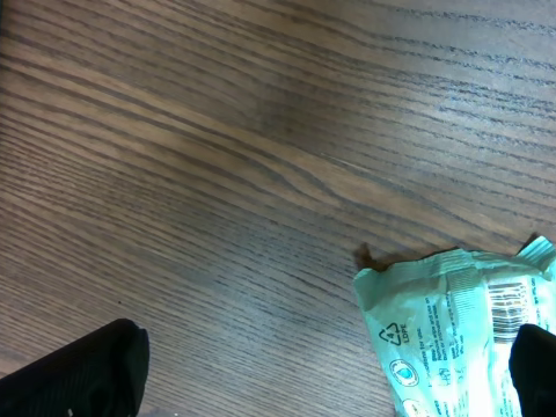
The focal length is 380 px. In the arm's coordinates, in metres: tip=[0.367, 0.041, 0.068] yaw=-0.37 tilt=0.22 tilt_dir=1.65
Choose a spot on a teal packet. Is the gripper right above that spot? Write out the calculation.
Teal packet: pixel (448, 305)
Spot straight below the gripper: (336, 242)
Gap right in the image ≈ 0.046 m
Gap up in the image ≈ -0.016 m
Image right, in the arm's axes = (cos(yaw), sin(yaw)) = (cos(-0.37), sin(-0.37)) = (0.932, -0.362)
Image up, in the arm's axes = (-sin(yaw), cos(yaw)) = (0.362, 0.932)
Move = gap right × image right + gap up × image up = 0.046 × (0.932, -0.362) + (-0.016) × (0.362, 0.932) = (0.037, -0.032) m
Target = tip + move = (0.367, 0.041) + (0.037, -0.032) = (0.404, 0.009) m
Length of the move = √(0.037² + (-0.032)²) = 0.049 m
Lined up (within 0.02 m)? 0.049 ≥ 0.02, so no
